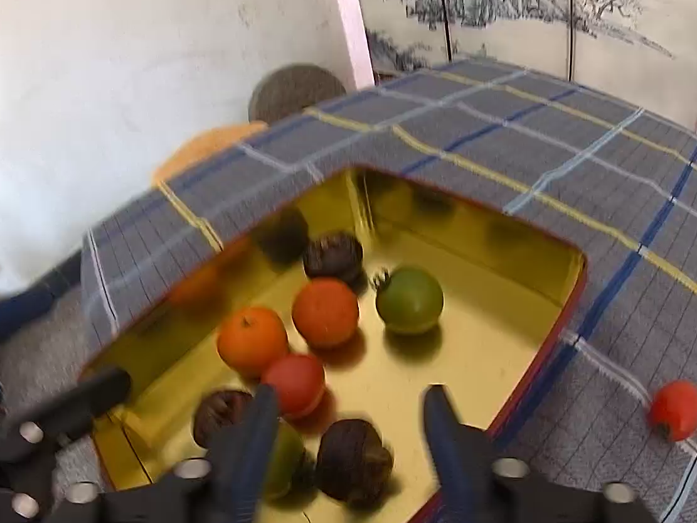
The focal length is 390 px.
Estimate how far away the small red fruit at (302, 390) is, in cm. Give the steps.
Real size ≈ 3.0 cm
Opposite edges: (282, 357), (314, 409)
Size in the image = √((314 - 282)² + (409 - 357)²) = 61 px
Distance from the camera = focal length · real size / size in the image = 390 · 3.0 / 61 = 19.2 cm
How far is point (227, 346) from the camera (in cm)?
20.0
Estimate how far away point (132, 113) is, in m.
1.237
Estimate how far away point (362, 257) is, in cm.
24.9
